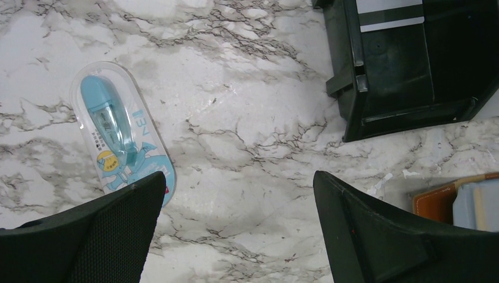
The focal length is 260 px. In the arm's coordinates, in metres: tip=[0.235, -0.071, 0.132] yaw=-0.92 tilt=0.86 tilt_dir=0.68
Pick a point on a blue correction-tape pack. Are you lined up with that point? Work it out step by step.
Blue correction-tape pack: pixel (120, 132)
Where the gripper would land if it went straight down: (247, 160)
Offset right in the image ≈ -0.130 m
Offset up in the image ≈ 0.030 m
Image right, in the arm's axes = (cos(yaw), sin(yaw)) = (cos(-0.92), sin(-0.92)) = (0.606, -0.796)
Image up, in the arm's axes = (-sin(yaw), cos(yaw)) = (0.796, 0.606)
Move = offset right · image right + offset up · image up = -0.130 · (0.606, -0.796) + 0.030 · (0.796, 0.606) = (-0.055, 0.122) m
New position = tip + move = (0.235, -0.071) + (-0.055, 0.122) = (0.180, 0.051) m
Length of the move = √((-0.055)² + 0.122²) = 0.134 m
Lined up (within 0.02 m)? 0.134 ≥ 0.02, so no
